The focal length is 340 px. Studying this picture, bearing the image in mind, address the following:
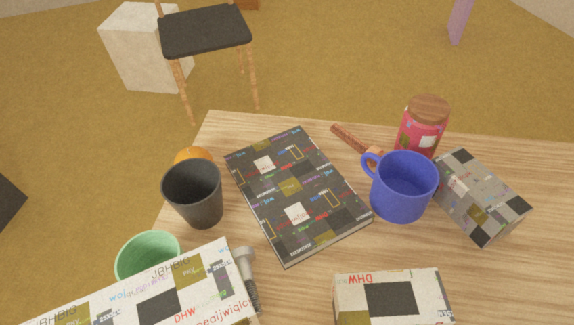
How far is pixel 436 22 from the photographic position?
2533mm

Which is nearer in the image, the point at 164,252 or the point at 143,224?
the point at 164,252

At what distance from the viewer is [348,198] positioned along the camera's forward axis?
0.545 metres

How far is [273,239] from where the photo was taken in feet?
1.654

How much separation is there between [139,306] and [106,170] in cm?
175.3

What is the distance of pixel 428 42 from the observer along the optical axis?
2368 mm

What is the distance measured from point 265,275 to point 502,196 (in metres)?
0.358

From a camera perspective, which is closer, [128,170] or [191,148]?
[191,148]

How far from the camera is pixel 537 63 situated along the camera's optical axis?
216.2cm

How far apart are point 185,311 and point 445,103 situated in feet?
1.658

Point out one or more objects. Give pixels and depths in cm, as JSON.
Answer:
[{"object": "jar", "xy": [423, 124], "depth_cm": 53.8}, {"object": "box", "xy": [477, 198], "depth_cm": 47.6}, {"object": "cup", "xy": [193, 189], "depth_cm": 56.0}, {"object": "bolt", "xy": [356, 143], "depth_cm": 61.6}]

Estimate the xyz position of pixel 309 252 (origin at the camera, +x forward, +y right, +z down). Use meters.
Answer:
(0.499, 0.034, 0.133)

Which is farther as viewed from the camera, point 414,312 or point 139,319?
point 414,312

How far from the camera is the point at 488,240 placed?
0.482 m

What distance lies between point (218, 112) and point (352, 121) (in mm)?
1278

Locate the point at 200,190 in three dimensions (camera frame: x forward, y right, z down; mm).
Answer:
(567, -146, 47)

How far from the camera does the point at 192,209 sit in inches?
18.74

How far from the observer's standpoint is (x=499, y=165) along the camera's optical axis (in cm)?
60.3
